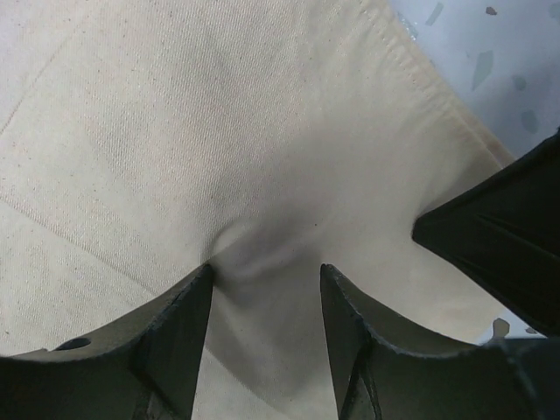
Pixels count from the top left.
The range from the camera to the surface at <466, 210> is 14.5 cm.
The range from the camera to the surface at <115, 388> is 6.0 cm.
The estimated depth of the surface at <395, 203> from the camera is 17.8 cm.
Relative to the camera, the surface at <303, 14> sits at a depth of 15.3 cm.
